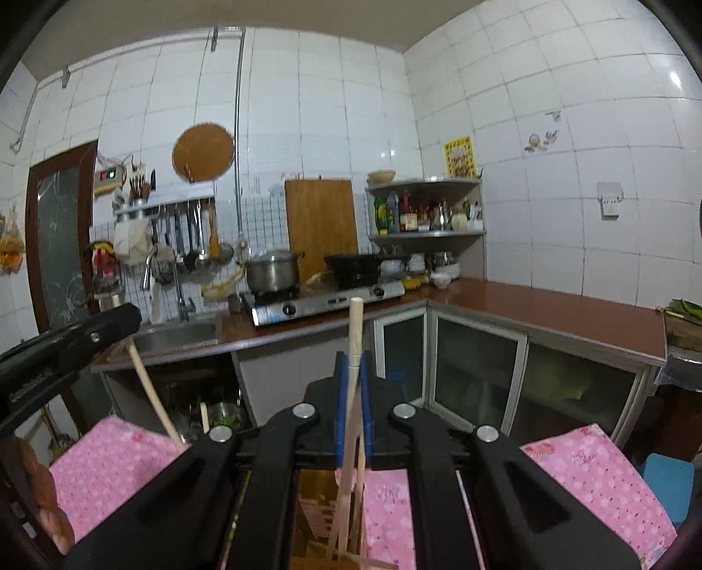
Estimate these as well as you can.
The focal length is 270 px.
- Estimate the extra distance from the camera to pixel column 430, row 85 compared with pixel column 277, row 307. Roughly is fine.
- Depth difference is 0.5 meters.
- How far back from the lens is pixel column 309, row 151? Roughly is fine.
- 1.5 meters or so.
- Tell me the distance from the camera to pixel column 388, row 288. Roughly is fine.
- Around 1.3 meters.
- Work out which of pixel column 482, row 352 and pixel column 488, row 120 is closer to the camera.
- It's pixel column 482, row 352.
- Say the depth of pixel column 168, row 102. Roughly is fine.
- It's roughly 1.0 meters from the lens.
